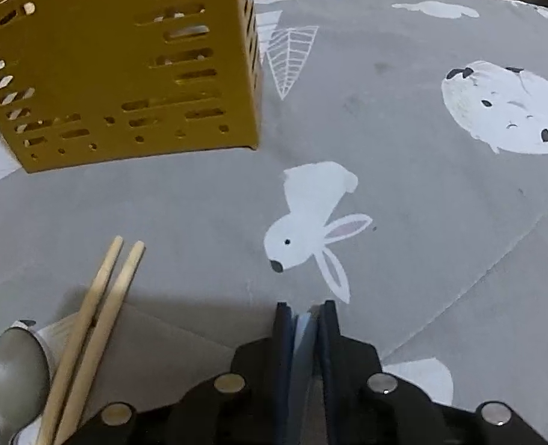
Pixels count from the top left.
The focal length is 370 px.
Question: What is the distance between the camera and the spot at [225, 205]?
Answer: Approx. 159 mm

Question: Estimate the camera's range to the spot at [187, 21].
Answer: Approx. 129 mm

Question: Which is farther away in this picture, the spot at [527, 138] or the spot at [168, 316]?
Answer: The spot at [527, 138]

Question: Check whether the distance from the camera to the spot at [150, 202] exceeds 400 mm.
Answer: No

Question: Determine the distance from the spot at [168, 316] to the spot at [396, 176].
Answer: Approx. 112 mm

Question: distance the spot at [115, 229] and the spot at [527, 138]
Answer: Approx. 217 mm

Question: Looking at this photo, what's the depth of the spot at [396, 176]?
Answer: Approx. 158 mm

